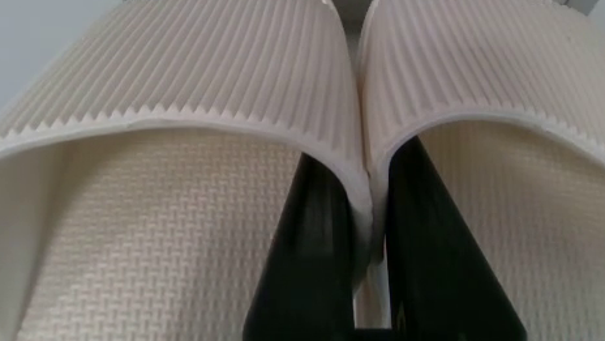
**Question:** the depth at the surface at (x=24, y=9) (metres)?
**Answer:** approximately 0.243 metres

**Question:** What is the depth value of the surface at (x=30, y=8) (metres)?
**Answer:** approximately 0.242 metres

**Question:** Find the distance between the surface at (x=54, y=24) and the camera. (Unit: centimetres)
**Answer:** approximately 24.8 centimetres

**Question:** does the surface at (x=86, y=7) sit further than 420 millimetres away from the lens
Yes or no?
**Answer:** no

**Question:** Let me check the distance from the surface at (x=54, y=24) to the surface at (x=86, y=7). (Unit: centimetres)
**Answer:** approximately 2.7 centimetres

